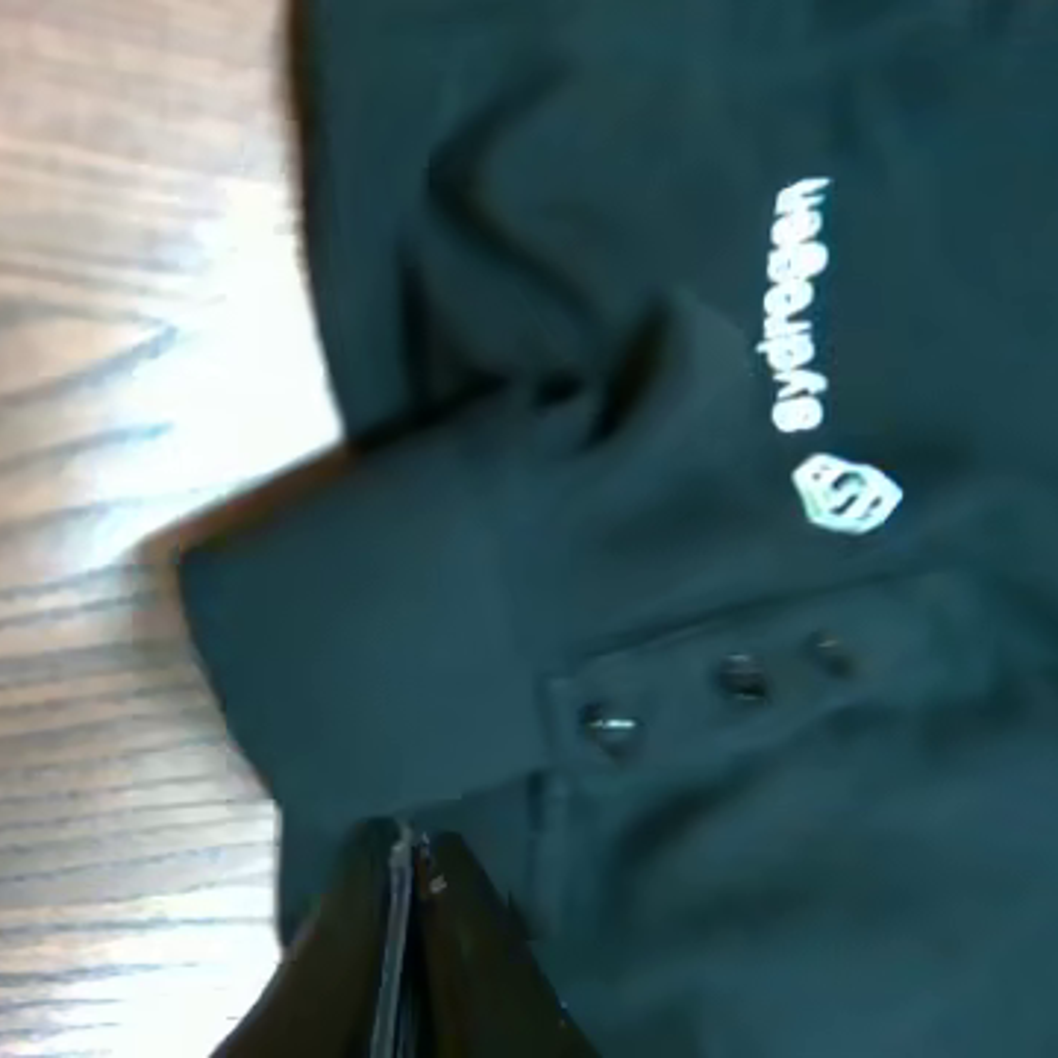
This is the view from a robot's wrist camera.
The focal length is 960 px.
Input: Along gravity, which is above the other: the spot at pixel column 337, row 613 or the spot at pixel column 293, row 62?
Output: spot at pixel column 337, row 613
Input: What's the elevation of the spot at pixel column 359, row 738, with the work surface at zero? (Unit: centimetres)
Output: 2.8
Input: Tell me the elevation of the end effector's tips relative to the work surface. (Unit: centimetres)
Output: 11.7
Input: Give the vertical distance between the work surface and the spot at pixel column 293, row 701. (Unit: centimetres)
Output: 2.5
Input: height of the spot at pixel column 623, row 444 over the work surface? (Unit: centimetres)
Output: 2.7
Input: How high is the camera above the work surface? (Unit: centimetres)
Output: 20.6
